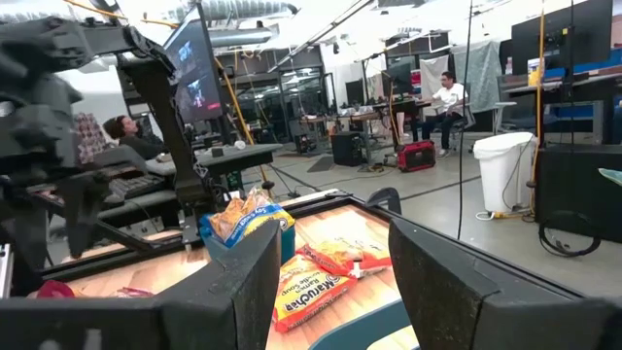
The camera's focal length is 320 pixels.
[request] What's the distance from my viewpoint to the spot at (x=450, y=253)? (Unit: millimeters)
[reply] 76
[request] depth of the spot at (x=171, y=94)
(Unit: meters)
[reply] 0.624
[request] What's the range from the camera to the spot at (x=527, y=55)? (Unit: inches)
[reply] 99.8
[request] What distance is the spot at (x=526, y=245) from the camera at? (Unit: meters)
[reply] 2.016
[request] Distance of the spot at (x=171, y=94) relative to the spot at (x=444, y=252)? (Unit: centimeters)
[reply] 65.4
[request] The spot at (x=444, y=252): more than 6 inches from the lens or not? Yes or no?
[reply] No.
